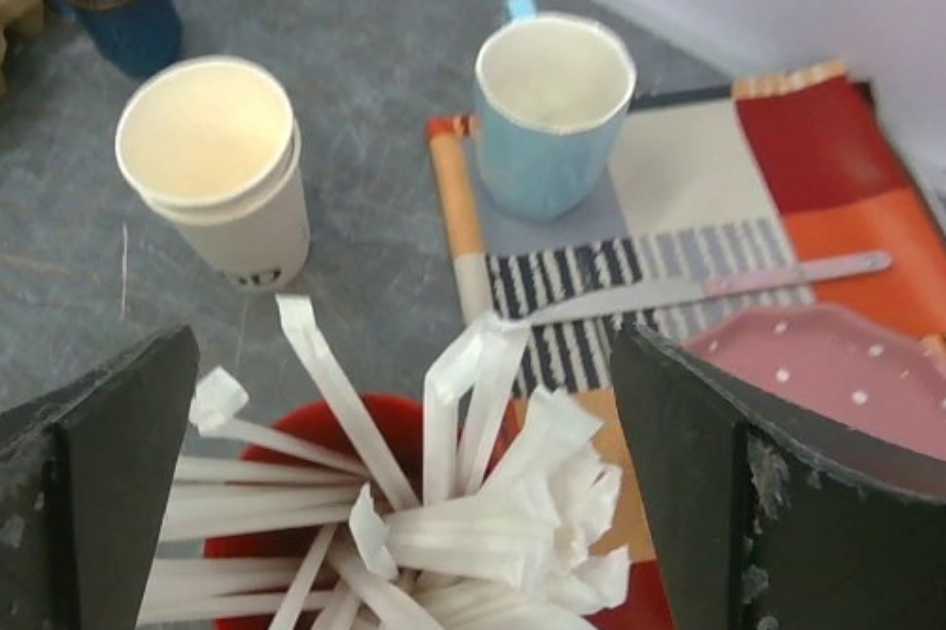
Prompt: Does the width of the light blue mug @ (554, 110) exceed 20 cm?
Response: No.

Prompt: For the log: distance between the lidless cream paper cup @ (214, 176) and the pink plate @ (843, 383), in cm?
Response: It's about 37.3 cm.

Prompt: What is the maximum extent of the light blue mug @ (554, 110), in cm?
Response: 12.3 cm or so.

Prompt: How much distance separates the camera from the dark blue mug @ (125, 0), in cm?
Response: Looks like 48.2 cm.

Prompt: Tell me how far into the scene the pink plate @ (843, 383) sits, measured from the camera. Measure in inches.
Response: Roughly 15.9 in from the viewpoint.

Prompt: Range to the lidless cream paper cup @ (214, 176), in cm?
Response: Its depth is about 43.0 cm.

